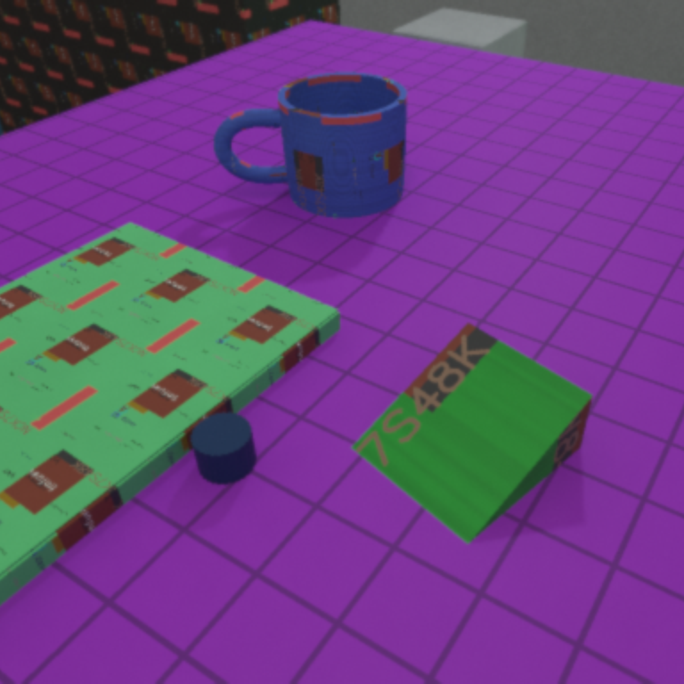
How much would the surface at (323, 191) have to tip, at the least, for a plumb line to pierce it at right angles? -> 87 deg
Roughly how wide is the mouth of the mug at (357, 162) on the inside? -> 6 cm
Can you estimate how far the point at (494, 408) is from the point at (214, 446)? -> 10 cm
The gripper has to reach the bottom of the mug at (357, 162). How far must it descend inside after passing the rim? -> 6 cm
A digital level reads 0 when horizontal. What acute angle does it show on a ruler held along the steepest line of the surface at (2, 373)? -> 0 deg
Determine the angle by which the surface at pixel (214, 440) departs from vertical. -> 90 deg
